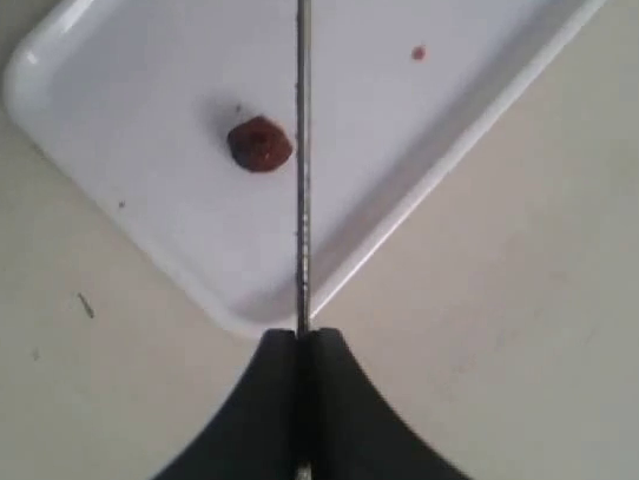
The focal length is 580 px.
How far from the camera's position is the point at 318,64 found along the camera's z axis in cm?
25.6

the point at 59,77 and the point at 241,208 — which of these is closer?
the point at 241,208

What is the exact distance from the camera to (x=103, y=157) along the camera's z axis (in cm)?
26.7

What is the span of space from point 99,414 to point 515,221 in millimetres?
192

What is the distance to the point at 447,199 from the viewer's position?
0.240 meters

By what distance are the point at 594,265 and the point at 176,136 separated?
183 millimetres

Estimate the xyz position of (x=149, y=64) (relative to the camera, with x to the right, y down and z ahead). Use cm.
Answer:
(-8.1, -8.3, 27.0)

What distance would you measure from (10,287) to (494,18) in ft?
0.810

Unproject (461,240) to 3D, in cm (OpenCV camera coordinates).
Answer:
(5.7, 0.0, 23.7)

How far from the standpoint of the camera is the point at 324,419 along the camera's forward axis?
8.5cm

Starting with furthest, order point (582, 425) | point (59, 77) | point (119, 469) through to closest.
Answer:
point (59, 77) > point (119, 469) > point (582, 425)

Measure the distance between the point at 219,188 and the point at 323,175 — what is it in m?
0.047

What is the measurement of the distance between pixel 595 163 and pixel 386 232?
85 millimetres

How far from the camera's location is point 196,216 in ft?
0.840

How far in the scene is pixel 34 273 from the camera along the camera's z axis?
0.872ft

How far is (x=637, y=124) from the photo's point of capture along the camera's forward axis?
0.759 ft

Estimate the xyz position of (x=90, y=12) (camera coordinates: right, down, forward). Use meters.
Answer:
(-0.112, -0.111, 0.275)

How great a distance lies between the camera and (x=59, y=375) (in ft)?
0.846

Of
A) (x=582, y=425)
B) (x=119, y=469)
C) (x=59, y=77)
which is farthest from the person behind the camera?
(x=59, y=77)

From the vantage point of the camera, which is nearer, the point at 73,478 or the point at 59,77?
the point at 73,478

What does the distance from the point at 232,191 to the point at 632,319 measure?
0.165m

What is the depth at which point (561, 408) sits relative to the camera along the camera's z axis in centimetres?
22.4
